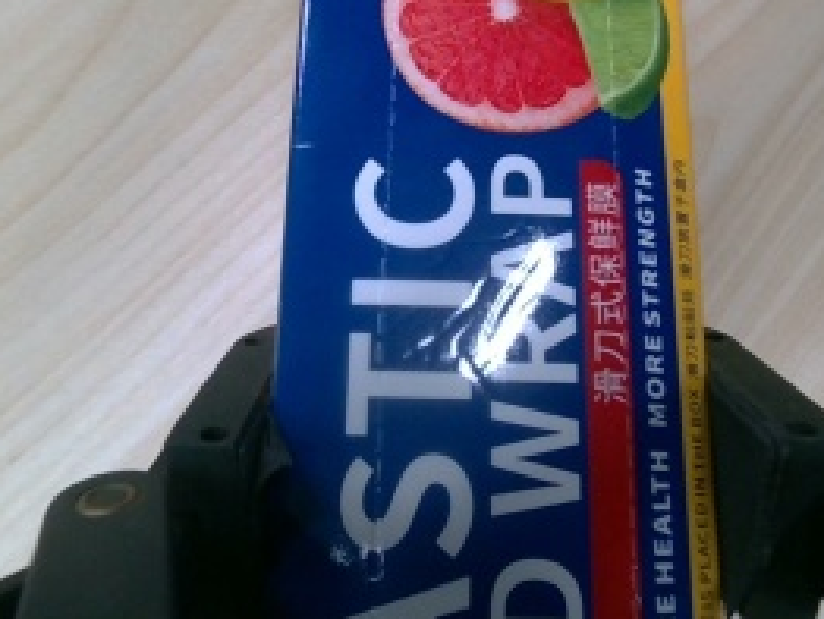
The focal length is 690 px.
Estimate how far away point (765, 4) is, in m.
0.202
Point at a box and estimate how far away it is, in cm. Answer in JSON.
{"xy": [498, 567], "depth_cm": 7.9}
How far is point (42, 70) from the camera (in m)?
0.174
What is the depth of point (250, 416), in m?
0.079
